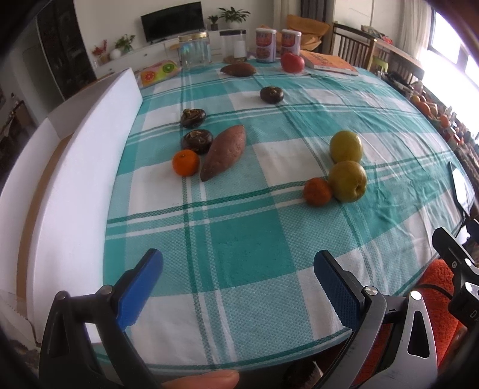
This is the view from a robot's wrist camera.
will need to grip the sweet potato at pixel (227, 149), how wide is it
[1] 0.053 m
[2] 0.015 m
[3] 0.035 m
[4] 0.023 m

[3]

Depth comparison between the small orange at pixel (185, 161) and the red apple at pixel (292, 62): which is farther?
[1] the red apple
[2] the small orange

[1]

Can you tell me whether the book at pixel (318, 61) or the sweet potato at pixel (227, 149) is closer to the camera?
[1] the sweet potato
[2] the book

[1]

